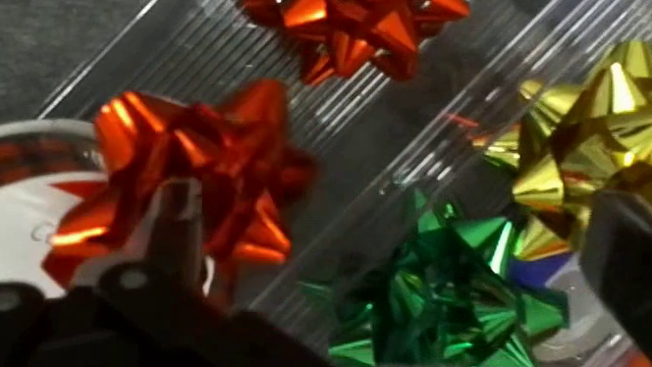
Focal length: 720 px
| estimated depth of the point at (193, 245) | 13.0 cm |
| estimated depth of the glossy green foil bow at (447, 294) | 20.8 cm |
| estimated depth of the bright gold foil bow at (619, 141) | 19.9 cm |
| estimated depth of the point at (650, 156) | 20.1 cm |
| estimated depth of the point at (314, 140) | 24.3 cm |
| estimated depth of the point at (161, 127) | 15.7 cm |
